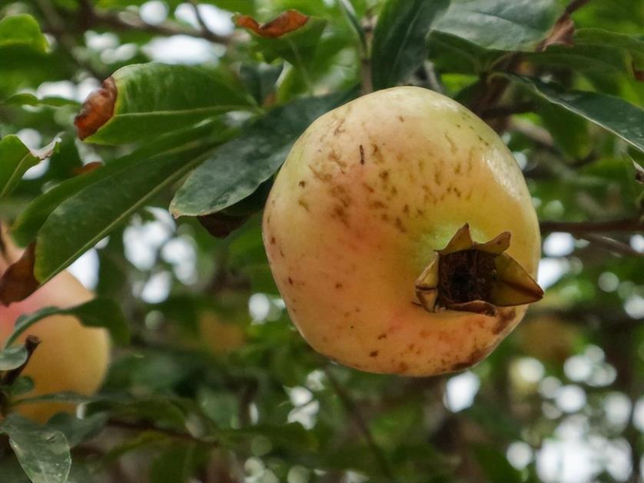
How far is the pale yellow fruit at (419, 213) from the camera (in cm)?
29.2
